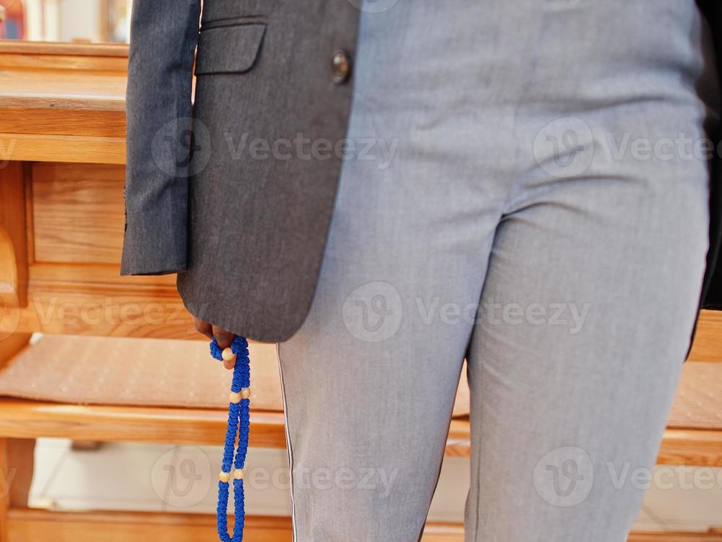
[request] Camera-to-spot at pixel x=468, y=98 range? (Unit: cm)
[reply] Around 89.4 cm.
[request] How far is the jacket pocket flap from where the picture was taken? (Unit: cm)
[reply] About 94.2 cm from the camera.
[request] The spot at pixel x=213, y=160 is how far from the camera? (Unit: cm)
[reply] Depth: 96.7 cm.
